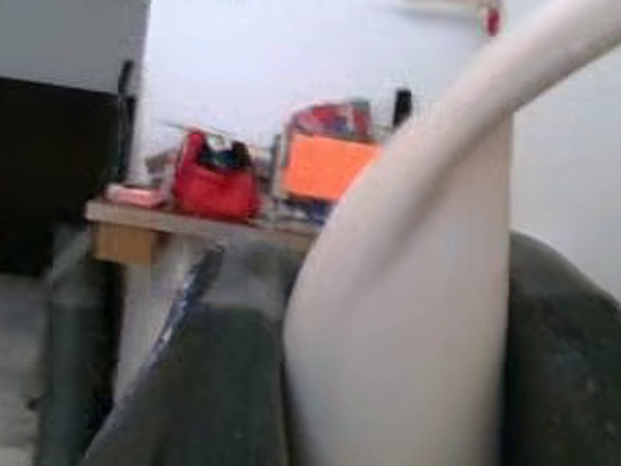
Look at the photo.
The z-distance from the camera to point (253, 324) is 7.1 centimeters.
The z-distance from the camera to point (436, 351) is 6.8 centimeters.
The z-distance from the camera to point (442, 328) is 6.8 centimeters.
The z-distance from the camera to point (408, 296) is 6.8 centimeters.
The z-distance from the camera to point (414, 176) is 6.7 centimeters.
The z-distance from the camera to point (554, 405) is 6.6 centimeters.
